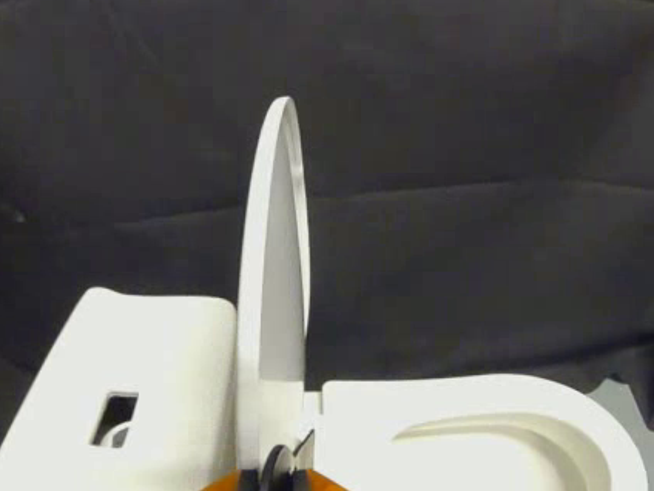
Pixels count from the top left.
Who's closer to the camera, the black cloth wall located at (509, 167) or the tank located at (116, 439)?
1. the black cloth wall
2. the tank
2
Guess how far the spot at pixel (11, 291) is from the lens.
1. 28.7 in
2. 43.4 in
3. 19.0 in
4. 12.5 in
1
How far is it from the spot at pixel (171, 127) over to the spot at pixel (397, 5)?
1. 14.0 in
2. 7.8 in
1
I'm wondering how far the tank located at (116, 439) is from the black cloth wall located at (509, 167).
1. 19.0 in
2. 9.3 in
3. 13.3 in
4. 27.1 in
4
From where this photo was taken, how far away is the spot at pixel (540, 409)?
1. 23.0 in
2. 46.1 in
1
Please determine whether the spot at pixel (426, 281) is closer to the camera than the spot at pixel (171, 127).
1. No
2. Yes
1
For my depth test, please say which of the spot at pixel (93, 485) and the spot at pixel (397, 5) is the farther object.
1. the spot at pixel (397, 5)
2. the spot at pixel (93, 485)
1
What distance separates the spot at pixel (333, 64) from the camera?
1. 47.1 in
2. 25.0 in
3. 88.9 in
2
